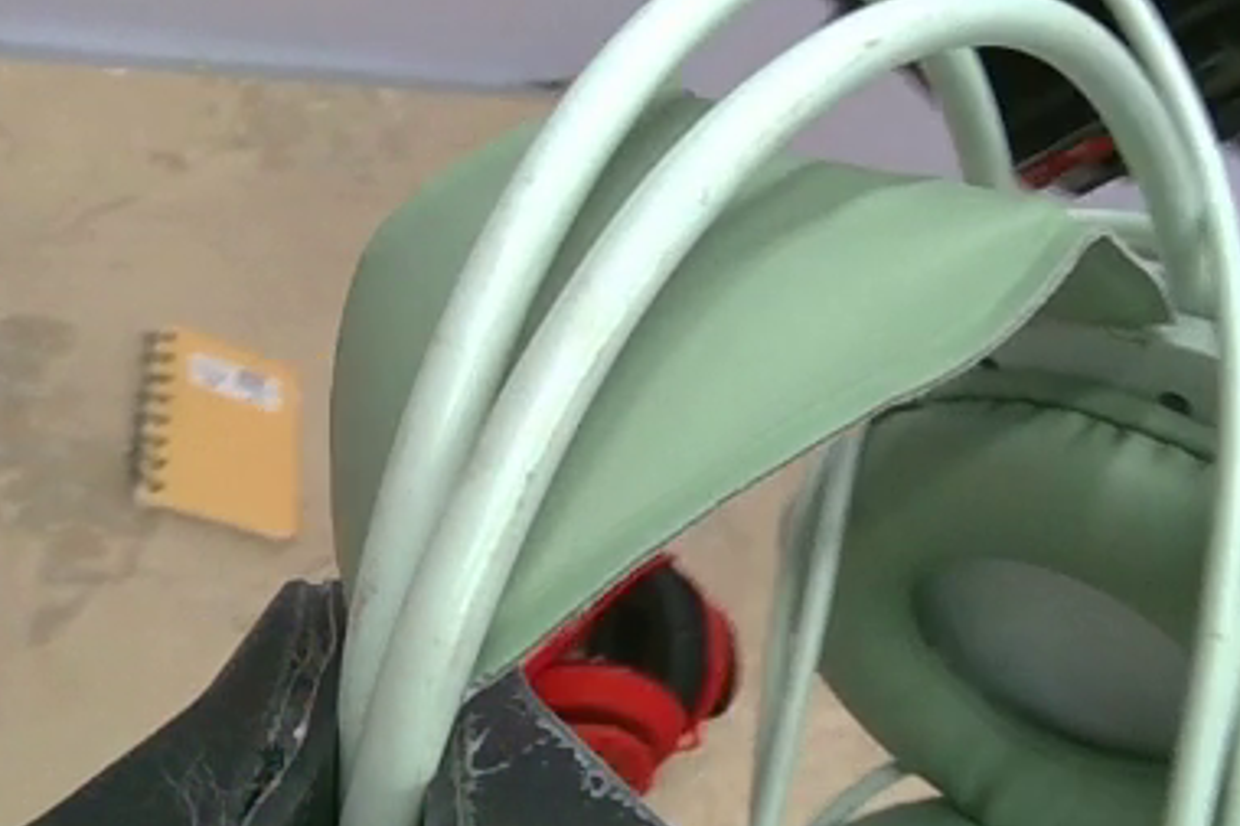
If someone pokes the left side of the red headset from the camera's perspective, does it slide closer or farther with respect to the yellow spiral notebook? farther
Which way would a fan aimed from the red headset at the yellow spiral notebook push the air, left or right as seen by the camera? left
